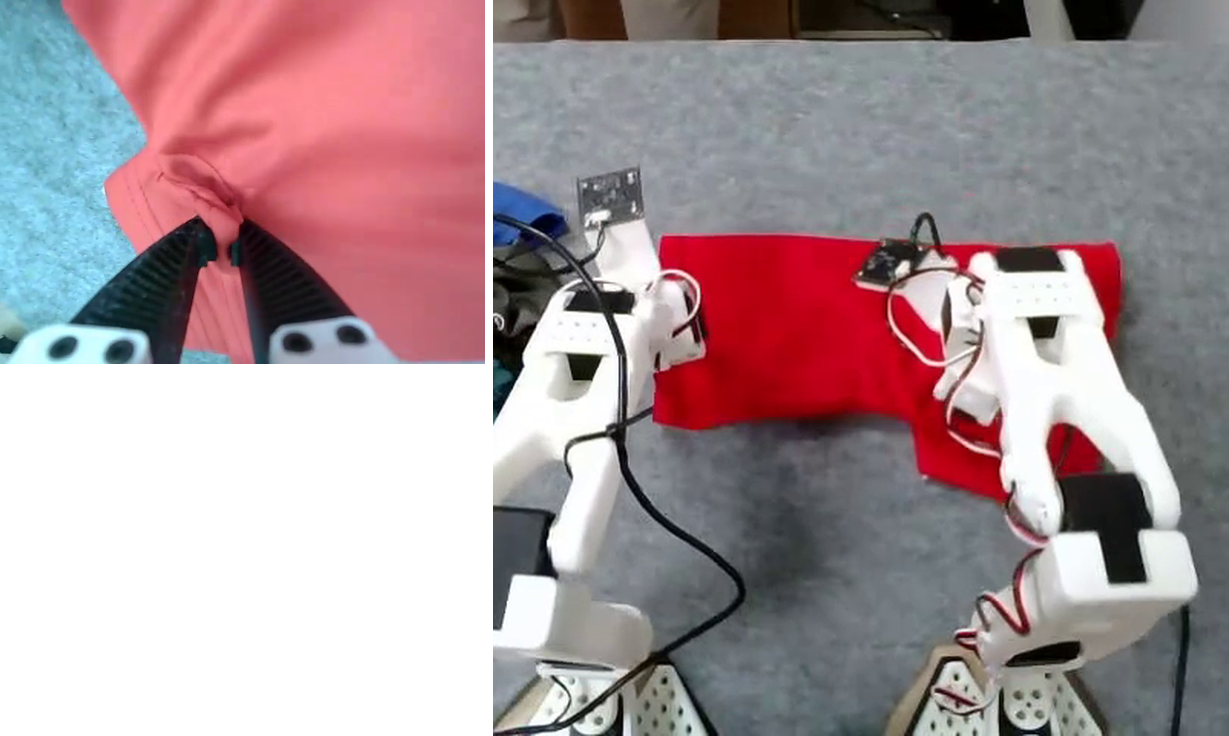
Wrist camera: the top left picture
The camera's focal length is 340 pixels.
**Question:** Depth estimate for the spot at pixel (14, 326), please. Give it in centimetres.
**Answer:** 19.8

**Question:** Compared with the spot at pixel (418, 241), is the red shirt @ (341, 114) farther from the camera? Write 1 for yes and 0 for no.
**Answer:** 0

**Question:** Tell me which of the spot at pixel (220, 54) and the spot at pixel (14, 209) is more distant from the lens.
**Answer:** spot at pixel (14, 209)

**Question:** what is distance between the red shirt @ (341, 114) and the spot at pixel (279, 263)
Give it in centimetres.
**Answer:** 5.2

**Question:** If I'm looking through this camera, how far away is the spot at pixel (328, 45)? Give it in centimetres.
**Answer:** 10.6

